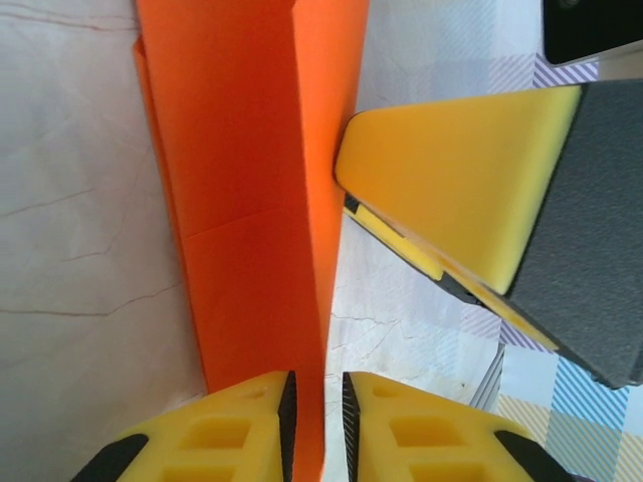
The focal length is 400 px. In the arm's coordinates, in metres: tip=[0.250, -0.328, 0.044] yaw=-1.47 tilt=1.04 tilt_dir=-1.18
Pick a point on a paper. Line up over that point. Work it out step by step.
Paper: at (252, 181)
Spot straight below the gripper: (319, 391)
Offset right in the image ≈ -0.015 m
Offset up in the image ≈ 0.050 m
Image right, in the arm's axes = (cos(yaw), sin(yaw)) = (cos(-1.47), sin(-1.47)) = (0.101, -0.995)
Image up, in the arm's axes = (-sin(yaw), cos(yaw)) = (0.995, 0.101)
Move = offset right × image right + offset up × image up = -0.015 × (0.101, -0.995) + 0.050 × (0.995, 0.101) = (0.048, 0.020) m
Target = tip + move = (0.250, -0.328) + (0.048, 0.020) = (0.298, -0.308) m
Length of the move = √(0.048² + 0.020²) = 0.052 m
Already lined up (within 0.02 m)? 0.052 ≥ 0.02, so no
